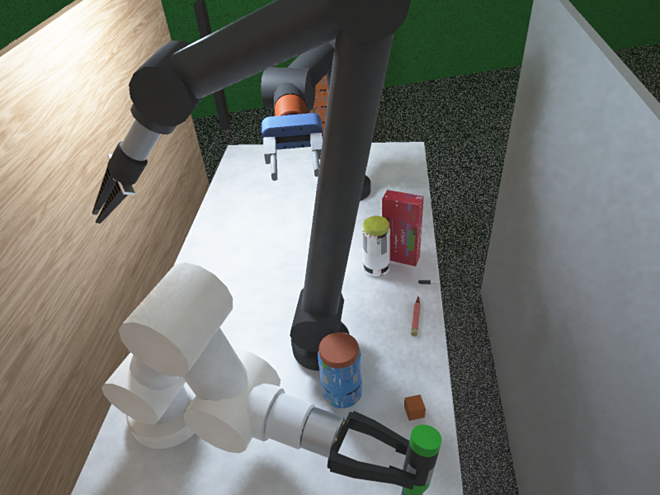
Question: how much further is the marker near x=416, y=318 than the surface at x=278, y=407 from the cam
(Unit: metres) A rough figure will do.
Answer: 0.32m

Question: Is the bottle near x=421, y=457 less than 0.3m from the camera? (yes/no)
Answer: no

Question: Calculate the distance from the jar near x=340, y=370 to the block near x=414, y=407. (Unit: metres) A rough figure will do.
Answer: 0.16m

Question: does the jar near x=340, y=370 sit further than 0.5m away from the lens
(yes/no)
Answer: yes

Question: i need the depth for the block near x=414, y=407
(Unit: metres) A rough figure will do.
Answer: 0.91m

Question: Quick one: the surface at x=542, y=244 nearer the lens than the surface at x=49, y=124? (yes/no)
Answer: no

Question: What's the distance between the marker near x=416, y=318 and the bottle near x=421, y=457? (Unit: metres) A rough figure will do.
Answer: 0.42m

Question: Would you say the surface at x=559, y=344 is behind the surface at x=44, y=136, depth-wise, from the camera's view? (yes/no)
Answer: yes

